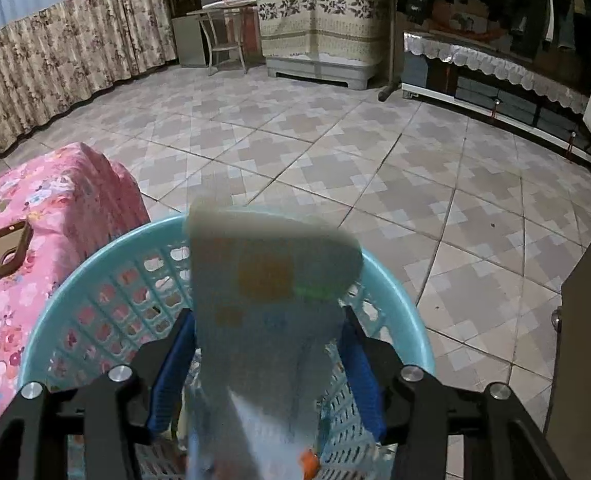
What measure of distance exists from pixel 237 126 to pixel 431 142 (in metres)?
0.907

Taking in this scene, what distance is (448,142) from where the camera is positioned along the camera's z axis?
1.289 meters

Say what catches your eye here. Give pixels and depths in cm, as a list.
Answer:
- blurred pale wrapper [263,335]: 10.8 cm
- basket [99,283]: 19.6 cm

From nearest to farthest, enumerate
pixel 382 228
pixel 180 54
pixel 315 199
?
pixel 382 228 < pixel 315 199 < pixel 180 54

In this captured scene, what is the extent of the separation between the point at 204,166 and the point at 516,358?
1228mm

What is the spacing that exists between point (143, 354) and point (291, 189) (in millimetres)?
1002

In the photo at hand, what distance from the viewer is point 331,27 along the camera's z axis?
152.1cm

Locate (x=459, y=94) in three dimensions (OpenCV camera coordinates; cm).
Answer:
(94.1, -79.6, 146.9)

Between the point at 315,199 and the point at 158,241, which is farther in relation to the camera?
the point at 315,199

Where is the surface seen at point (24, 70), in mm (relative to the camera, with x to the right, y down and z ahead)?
(-1948, -1243, 1414)

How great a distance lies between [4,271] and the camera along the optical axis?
0.214 m

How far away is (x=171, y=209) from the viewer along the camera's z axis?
3.310ft

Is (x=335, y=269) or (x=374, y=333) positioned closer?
(x=335, y=269)

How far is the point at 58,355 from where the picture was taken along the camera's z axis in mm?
159

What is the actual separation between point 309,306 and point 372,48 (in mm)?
1932

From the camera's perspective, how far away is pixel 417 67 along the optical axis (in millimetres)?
1525

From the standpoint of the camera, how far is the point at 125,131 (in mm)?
1501

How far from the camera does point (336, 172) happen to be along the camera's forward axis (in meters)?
1.124
